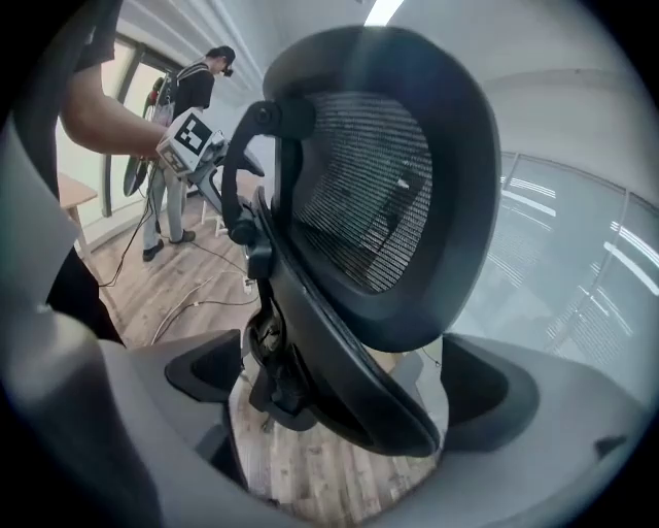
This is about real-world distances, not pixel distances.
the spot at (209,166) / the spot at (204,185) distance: 0.04 meters
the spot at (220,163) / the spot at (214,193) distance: 0.07 meters
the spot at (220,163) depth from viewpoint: 0.23 meters
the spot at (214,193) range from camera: 0.22 meters
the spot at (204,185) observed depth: 0.21 meters
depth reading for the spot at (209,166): 0.21 meters
